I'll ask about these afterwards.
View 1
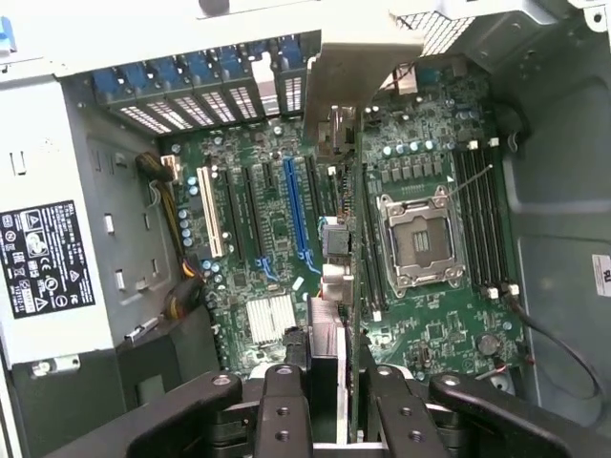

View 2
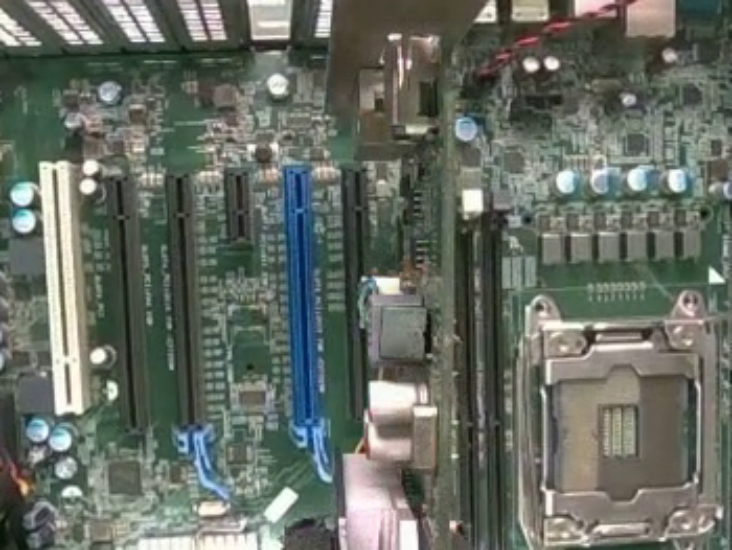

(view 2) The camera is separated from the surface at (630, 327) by 299 millimetres.
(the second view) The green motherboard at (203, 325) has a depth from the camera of 289 millimetres.
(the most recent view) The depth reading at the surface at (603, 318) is 303 millimetres.
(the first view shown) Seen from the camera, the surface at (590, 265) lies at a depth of 275 millimetres.
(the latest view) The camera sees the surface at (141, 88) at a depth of 284 millimetres.
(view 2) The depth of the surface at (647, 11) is 273 millimetres.
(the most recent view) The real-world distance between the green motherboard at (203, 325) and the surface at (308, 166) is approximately 67 millimetres.
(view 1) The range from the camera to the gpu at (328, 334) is 128 millimetres.
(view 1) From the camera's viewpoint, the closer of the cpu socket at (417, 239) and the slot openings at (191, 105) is the slot openings.
